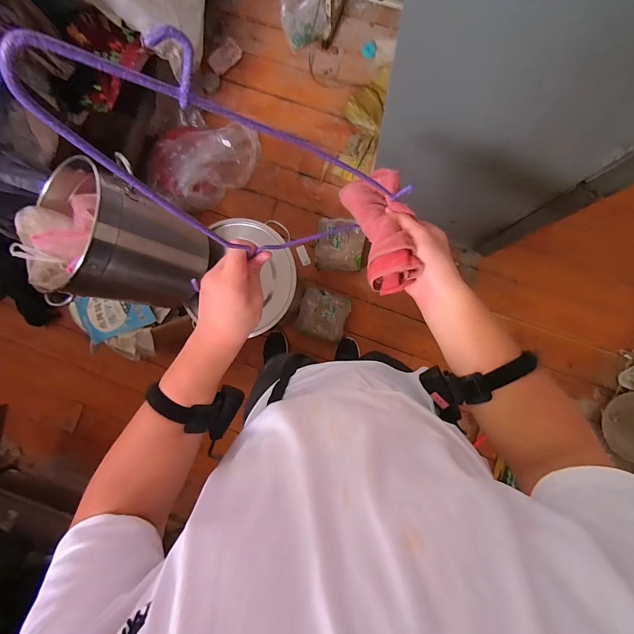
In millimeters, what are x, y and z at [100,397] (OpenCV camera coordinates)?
(-1110, 413, 1608)

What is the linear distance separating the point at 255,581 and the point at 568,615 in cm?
17.6

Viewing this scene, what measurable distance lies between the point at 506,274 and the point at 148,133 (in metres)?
1.747

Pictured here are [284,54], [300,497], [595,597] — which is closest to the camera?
[595,597]

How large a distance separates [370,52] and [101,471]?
71.26 inches

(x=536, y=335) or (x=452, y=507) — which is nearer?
(x=452, y=507)

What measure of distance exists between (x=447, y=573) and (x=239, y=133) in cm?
164.9

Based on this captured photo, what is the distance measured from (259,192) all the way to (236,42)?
0.720 metres

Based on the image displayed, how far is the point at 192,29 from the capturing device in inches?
48.16

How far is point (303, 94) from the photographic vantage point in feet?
4.879

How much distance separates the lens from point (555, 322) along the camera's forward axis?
1.389 metres

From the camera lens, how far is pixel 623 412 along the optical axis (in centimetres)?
134.7

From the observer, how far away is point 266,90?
148.6cm

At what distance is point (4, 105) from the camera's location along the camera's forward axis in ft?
2.850

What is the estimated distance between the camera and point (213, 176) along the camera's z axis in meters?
1.446

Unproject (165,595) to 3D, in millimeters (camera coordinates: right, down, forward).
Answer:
(-101, 185, 209)

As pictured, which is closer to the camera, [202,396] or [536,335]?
[202,396]

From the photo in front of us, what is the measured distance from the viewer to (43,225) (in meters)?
0.844

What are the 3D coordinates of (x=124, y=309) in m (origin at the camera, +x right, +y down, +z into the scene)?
(-0.711, -0.028, 1.156)

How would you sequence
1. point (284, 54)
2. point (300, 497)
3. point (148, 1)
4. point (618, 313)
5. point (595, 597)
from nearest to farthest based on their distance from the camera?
point (595, 597), point (300, 497), point (148, 1), point (618, 313), point (284, 54)

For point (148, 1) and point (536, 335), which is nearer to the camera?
point (148, 1)

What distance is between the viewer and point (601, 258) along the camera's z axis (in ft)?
4.425

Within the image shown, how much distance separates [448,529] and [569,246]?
1588 millimetres
